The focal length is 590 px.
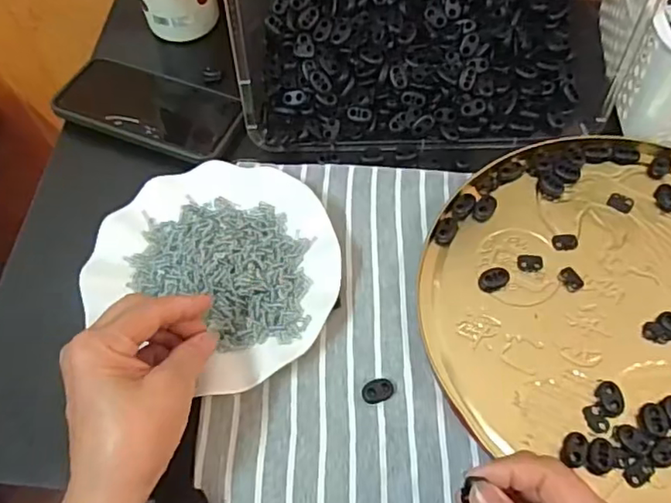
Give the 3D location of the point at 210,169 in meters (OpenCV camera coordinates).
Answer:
(-0.101, -0.067, 0.475)

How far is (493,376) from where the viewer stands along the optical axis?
0.406 meters

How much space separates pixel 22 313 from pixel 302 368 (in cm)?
22.5

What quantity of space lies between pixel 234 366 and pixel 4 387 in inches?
6.91

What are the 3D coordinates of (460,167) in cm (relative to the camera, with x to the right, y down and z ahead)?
(10.4, -7.0, 49.3)

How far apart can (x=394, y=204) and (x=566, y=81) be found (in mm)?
187

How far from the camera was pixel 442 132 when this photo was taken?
0.498 meters

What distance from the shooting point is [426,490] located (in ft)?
1.224

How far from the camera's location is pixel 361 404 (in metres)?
0.399

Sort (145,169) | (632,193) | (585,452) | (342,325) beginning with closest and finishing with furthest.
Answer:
(585,452) < (342,325) < (632,193) < (145,169)

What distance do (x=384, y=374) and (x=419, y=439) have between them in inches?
1.92

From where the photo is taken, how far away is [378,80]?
491 millimetres

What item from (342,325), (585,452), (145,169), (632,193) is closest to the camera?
(585,452)

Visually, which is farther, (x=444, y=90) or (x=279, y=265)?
(x=444, y=90)

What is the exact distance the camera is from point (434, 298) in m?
0.433

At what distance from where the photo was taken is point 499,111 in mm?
498

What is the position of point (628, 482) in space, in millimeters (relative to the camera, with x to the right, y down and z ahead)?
(184, 145, 372)

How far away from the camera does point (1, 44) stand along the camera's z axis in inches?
28.46

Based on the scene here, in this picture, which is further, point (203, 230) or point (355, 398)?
point (203, 230)

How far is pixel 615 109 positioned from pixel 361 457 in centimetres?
36.9

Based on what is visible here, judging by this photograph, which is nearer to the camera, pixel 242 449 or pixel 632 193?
pixel 242 449

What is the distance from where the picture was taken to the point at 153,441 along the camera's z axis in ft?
1.006

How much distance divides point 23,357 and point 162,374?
182 mm
